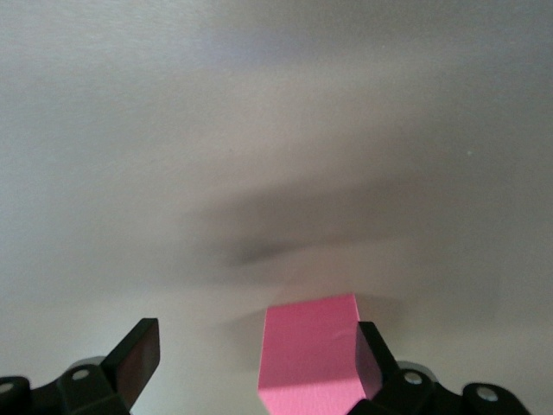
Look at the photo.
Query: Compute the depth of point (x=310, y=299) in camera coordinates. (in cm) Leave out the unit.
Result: 22
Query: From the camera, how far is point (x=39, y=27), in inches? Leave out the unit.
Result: 6
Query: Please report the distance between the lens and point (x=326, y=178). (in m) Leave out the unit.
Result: 0.17
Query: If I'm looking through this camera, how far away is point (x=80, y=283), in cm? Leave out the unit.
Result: 22
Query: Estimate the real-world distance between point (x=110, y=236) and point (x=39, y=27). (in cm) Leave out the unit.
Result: 11
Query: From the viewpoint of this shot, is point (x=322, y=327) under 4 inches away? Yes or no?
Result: No.
